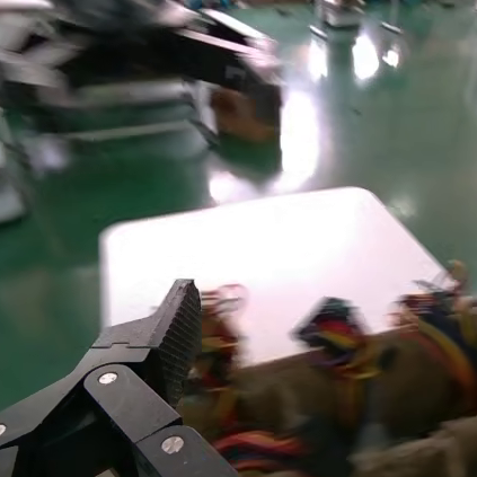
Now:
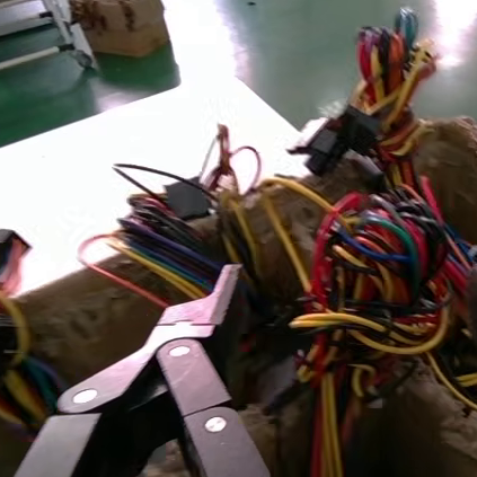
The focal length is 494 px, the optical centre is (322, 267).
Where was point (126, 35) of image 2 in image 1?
[249, 122]
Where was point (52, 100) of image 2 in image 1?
[174, 164]
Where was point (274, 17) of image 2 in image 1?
[374, 127]
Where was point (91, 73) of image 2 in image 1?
[213, 148]
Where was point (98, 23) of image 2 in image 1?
[229, 109]
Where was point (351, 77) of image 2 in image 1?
[434, 187]
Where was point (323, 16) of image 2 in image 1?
[417, 133]
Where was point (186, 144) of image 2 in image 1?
[334, 237]
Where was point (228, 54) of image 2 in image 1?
[330, 152]
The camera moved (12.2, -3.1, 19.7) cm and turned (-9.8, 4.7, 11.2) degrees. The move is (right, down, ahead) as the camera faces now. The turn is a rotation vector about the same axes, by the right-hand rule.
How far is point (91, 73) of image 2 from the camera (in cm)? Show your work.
Same point in image 1: (213, 148)
Lens distortion: small
With the camera's turn undone = (213, 148) rotated by (9.8, -4.7, -11.2) degrees = (131, 80)
Disparity in x = 131 − 91 = 40 px
Pixels from centre = 131 − 322 = -191 px
Depth = (focal length × move right − pixels from centre × move ahead) ÷ disparity = (494 × 12.2 − (-191) × 19.7) ÷ 40 = (6026.8 − (-3762.7)) ÷ 40 = 9789.5 ÷ 40 = 244.7 cm
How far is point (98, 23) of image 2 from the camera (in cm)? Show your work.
Same point in image 1: (229, 109)
Lens distortion: small
With the camera's turn undone = (229, 109) rotated by (9.8, -4.7, -11.2) degrees = (137, 33)
Disparity in x = 137 − 98 = 39 px
Pixels from centre = 137 − 322 = -185 px
Depth = (focal length × move right − pixels from centre × move ahead) ÷ disparity = (494 × 12.2 − (-185) × 19.7) ÷ 39 = (6026.8 − (-3644.5)) ÷ 39 = 9671.3 ÷ 39 = 248.0 cm
